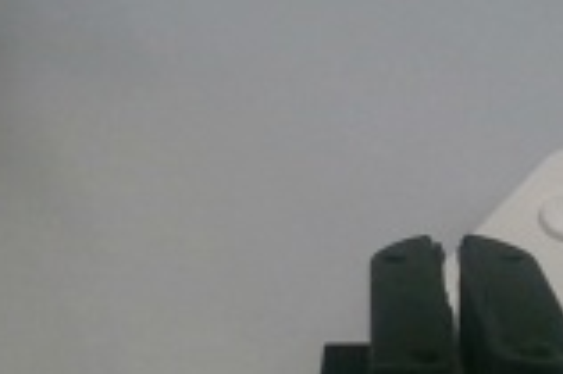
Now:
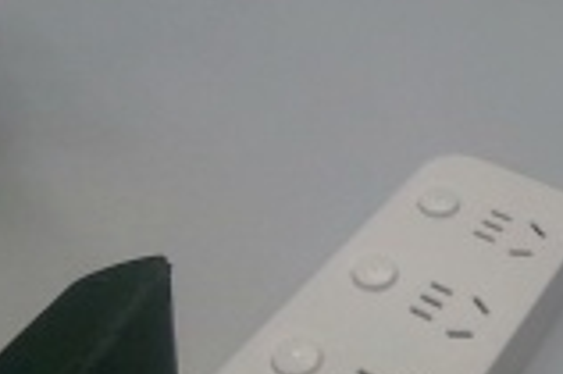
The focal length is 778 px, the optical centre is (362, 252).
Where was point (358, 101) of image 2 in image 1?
[448, 43]
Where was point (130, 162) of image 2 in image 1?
[152, 101]
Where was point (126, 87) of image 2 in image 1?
out of view
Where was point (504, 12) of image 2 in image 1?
out of view
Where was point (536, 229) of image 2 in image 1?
out of view
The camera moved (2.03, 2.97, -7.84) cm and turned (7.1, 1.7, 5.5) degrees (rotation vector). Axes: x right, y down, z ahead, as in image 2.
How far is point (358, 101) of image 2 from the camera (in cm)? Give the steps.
Match in image 1: (448, 43)
Lens distortion: small
Without the rotation = (448, 43) rotated by (-7.1, -1.7, -5.5) degrees = (408, 138)
Disparity in x = 408 − 358 = 50 px
Pixels from centre = 408 − 362 = 46 px
Depth = (focal length × move right − pixels from centre × move ahead) / disparity = (778 × 2.03 − 46 × (-7.84)) / 50 = (1579.34 − (-360.64)) / 50 = 1939.98 / 50 = 38.8 cm
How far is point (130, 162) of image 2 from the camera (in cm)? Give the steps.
Match in image 1: (152, 101)
Lens distortion: small
Without the rotation = (152, 101) rotated by (-7.1, -1.7, -5.5) degrees = (121, 220)
Disparity in y = 220 − 162 = 58 px
Pixels from centre = 220 − 252 = -32 px
Depth = (focal length × move down − pixels from centre × move ahead) / disparity = (778 × 2.97 − (-32) × (-7.84)) / 58 = (2310.66 − 250.88) / 58 = 2059.78 / 58 = 35.5 cm
